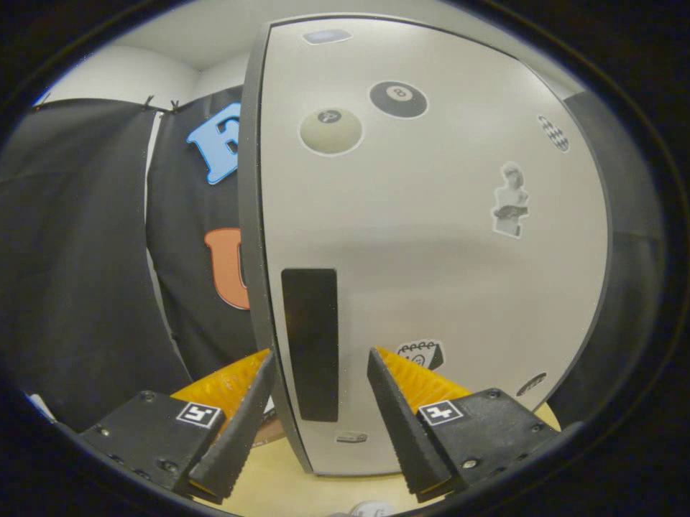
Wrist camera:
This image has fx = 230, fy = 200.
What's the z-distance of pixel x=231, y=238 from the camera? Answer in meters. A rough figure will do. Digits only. 0.71
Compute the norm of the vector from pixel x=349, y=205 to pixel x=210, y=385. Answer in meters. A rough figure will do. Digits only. 0.15
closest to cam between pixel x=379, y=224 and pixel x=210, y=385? pixel x=210, y=385
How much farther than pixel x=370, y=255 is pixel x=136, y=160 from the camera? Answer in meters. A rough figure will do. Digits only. 0.35
